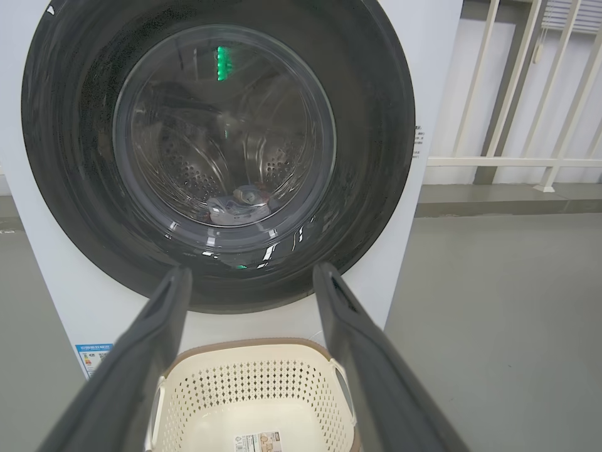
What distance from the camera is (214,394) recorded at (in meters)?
0.540

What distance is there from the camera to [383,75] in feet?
1.165

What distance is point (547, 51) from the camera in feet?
4.062

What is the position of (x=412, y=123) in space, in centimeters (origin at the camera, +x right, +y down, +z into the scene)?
(13.5, -12.5, 38.7)

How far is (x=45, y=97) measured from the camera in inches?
11.55

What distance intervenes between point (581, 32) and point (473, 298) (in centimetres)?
115.5

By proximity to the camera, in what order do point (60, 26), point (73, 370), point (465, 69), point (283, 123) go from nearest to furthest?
1. point (60, 26)
2. point (283, 123)
3. point (73, 370)
4. point (465, 69)

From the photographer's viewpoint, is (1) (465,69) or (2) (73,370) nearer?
(2) (73,370)

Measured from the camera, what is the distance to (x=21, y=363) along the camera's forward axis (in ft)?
1.887

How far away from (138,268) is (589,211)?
5.923ft

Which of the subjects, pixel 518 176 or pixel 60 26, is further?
pixel 518 176

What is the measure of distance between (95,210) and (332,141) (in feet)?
1.085

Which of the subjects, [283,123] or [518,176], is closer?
[283,123]

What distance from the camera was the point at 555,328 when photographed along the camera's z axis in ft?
2.653

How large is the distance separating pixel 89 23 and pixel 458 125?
1.464 m

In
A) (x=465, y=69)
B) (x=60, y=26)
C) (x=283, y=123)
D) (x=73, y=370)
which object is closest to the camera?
(x=60, y=26)

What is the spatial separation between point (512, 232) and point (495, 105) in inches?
21.39

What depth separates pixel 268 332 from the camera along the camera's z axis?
557 mm

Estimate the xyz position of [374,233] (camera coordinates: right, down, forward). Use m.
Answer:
(0.103, 0.011, 0.455)

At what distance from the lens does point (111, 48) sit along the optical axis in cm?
30.3

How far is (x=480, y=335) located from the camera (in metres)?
0.773

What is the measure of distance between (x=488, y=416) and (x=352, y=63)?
646mm

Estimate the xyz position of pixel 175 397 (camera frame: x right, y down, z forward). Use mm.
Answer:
(-204, 281, 477)
